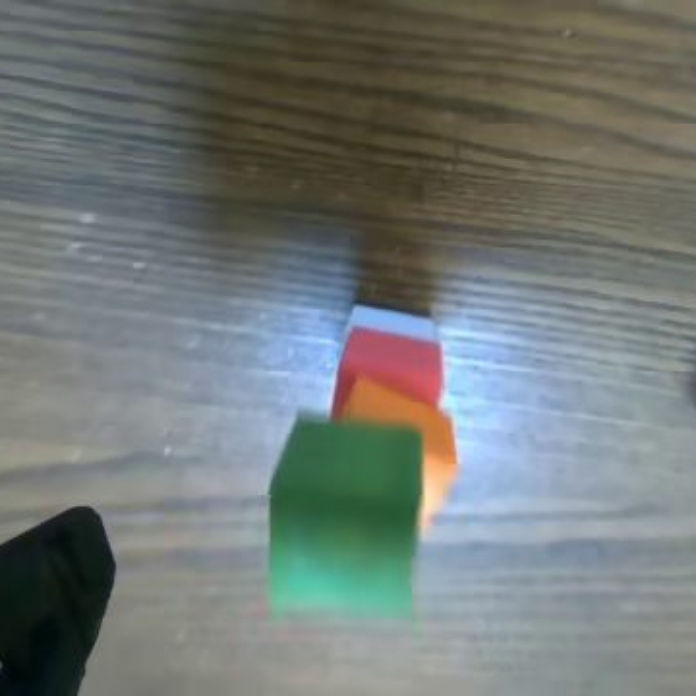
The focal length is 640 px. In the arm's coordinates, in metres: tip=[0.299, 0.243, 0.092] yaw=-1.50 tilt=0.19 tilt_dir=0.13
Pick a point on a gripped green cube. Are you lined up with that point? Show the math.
Gripped green cube: at (345, 486)
Where the gripper would land: (411, 535)
Gap right in the picture ≈ -0.011 m
Gap up in the picture ≈ 0.006 m
Picture right, in the arm's axes = (cos(yaw), sin(yaw)) = (cos(-1.50), sin(-1.50)) = (0.071, -0.997)
Picture up, in the arm's axes = (-sin(yaw), cos(yaw)) = (0.997, 0.071)
Move = gap right × picture right + gap up × picture up = -0.011 × (0.071, -0.997) + 0.006 × (0.997, 0.071) = (0.005, 0.011) m
Target = tip + move = (0.299, 0.243) + (0.005, 0.011) = (0.304, 0.254) m
Distance to move = √(0.005² + 0.011²) = 0.012 m
Lined up (within 0.02 m)? 0.012 < 0.02, so yes
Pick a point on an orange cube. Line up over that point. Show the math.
Orange cube: at (376, 405)
Where the gripper would land: (411, 535)
Gap right in the picture ≈ -0.009 m
Gap up in the picture ≈ 0.006 m
Picture right, in the arm's axes = (cos(yaw), sin(yaw)) = (cos(-1.50), sin(-1.50)) = (0.071, -0.997)
Picture up, in the arm's axes = (-sin(yaw), cos(yaw)) = (0.997, 0.071)
Move = gap right × picture right + gap up × picture up = -0.009 × (0.071, -0.997) + 0.006 × (0.997, 0.071) = (0.005, 0.009) m
Target = tip + move = (0.299, 0.243) + (0.005, 0.009) = (0.304, 0.252) m
Distance to move = √(0.005² + 0.009²) = 0.010 m
Lined up before the move (within 0.02 m)? 0.010 < 0.02, so yes
